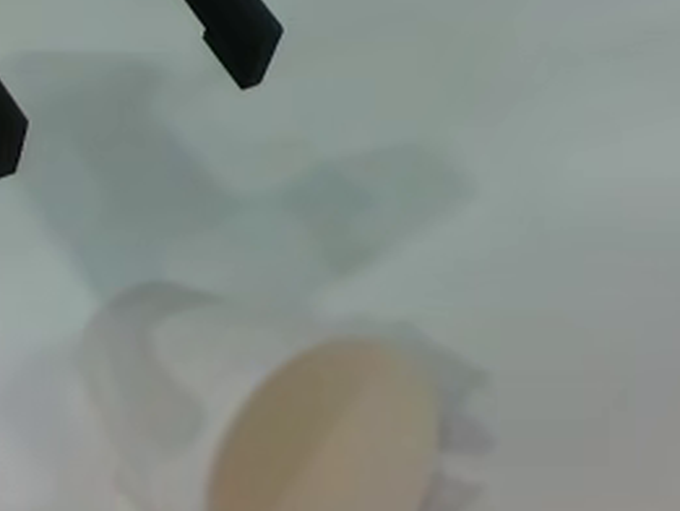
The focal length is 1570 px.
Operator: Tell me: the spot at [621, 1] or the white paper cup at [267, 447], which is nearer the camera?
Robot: the white paper cup at [267, 447]
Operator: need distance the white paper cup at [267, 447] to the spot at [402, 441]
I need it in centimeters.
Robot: 4.0 cm
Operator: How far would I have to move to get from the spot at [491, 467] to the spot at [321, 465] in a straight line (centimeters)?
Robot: 4.9 cm
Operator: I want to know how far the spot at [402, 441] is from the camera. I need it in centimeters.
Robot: 47.0 cm
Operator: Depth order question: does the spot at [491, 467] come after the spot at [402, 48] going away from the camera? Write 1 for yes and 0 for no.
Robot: 0
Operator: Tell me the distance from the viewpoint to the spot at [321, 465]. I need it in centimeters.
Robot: 46.5 cm
